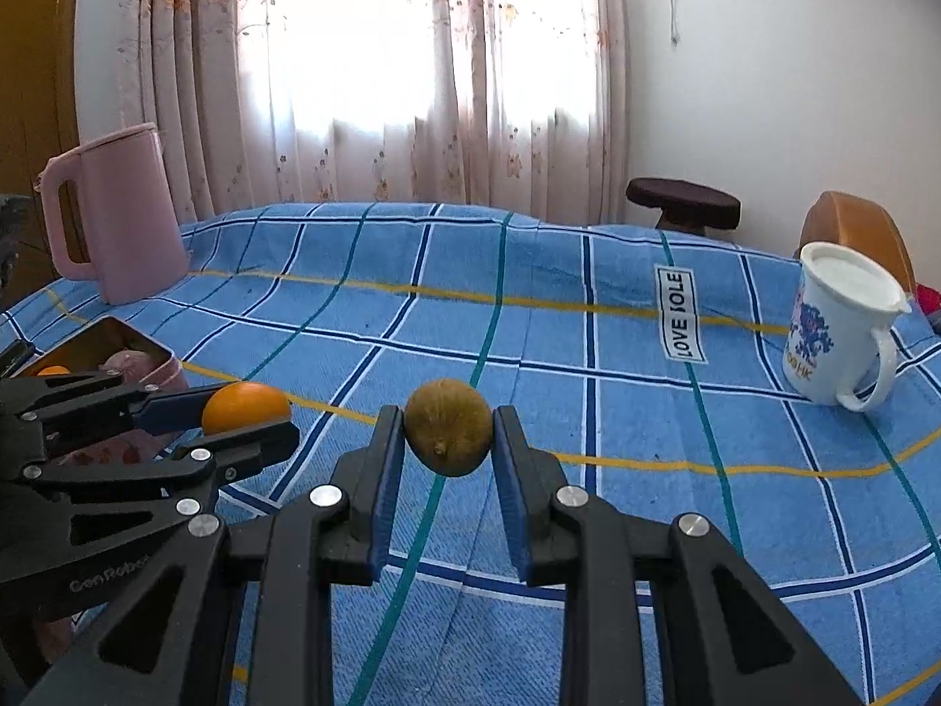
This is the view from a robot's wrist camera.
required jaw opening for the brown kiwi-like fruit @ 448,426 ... 0.03 m
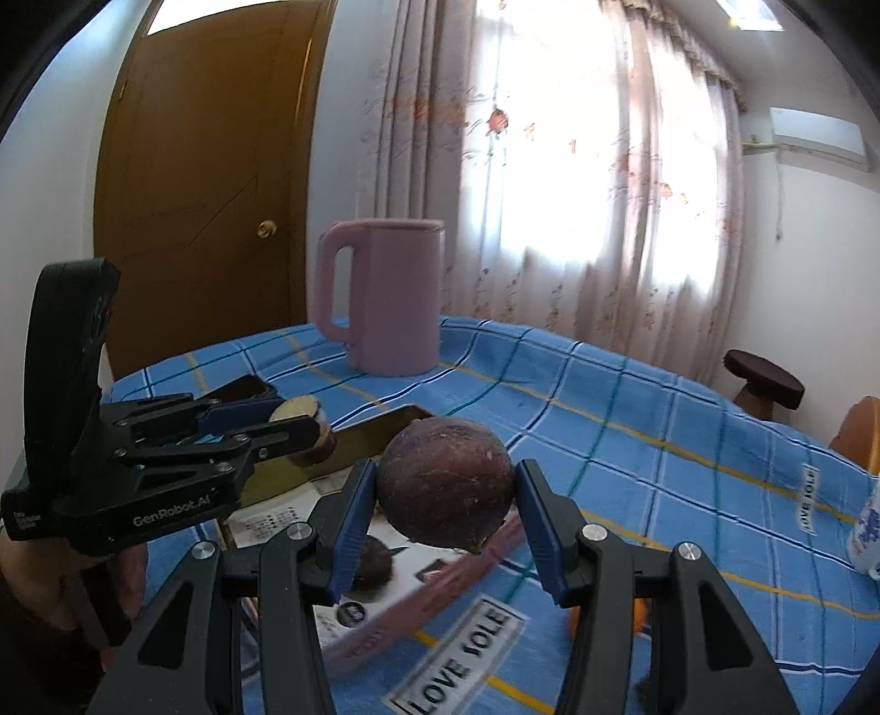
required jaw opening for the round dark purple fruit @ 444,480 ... 0.05 m
